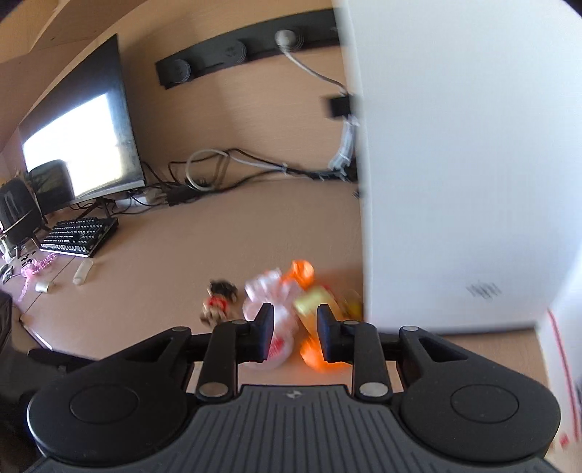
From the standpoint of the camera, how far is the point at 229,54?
44.3 centimetres

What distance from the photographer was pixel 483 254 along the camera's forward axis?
0.146 meters

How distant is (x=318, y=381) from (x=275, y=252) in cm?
21.6

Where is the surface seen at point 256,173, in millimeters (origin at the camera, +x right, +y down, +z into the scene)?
(-91, -175, 633)

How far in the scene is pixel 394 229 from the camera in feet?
0.513

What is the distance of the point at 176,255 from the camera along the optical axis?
1.464 feet

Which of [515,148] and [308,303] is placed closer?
[515,148]

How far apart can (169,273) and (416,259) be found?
1.217 feet

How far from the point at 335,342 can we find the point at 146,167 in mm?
801

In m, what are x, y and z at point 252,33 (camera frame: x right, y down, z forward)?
(-0.083, -0.414, 0.407)

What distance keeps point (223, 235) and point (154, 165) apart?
15.85 inches

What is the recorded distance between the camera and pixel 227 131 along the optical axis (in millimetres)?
582

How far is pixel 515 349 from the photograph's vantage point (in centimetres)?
18.8

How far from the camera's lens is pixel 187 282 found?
0.377 metres

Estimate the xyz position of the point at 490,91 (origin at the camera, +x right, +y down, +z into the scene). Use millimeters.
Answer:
(95, -75, 91)

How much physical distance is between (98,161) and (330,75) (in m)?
0.623

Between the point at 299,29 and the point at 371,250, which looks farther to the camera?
the point at 299,29

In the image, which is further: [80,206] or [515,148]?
[80,206]

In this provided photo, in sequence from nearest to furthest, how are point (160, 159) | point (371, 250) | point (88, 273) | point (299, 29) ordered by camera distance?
point (371, 250) < point (299, 29) < point (88, 273) < point (160, 159)

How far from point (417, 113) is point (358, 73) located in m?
0.035

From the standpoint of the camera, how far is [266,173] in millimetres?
626

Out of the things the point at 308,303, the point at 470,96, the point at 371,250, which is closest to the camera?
the point at 470,96

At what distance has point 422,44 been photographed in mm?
90
